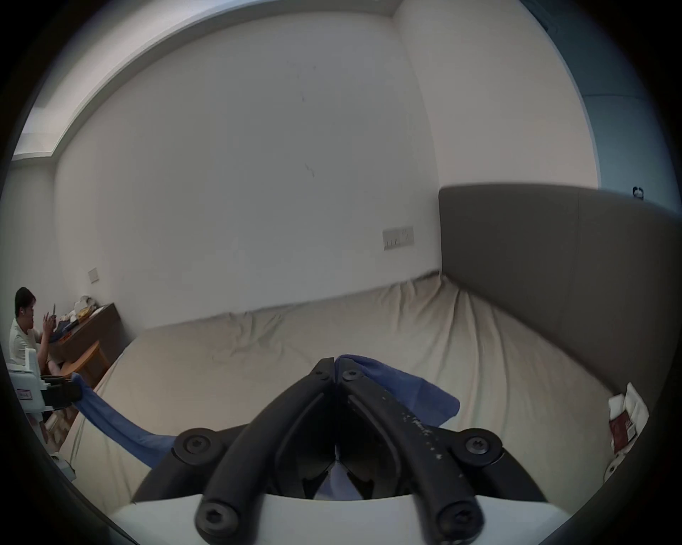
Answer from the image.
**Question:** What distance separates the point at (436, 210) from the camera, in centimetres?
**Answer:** Approximately 100.1 centimetres

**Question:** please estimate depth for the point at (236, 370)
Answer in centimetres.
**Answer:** Approximately 59.3 centimetres

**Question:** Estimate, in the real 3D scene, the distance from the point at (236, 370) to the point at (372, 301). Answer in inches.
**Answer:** Approximately 25.7 inches

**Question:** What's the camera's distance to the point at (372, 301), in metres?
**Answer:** Approximately 0.938 metres

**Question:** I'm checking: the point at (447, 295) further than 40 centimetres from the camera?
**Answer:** Yes

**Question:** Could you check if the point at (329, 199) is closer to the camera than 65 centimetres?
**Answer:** No

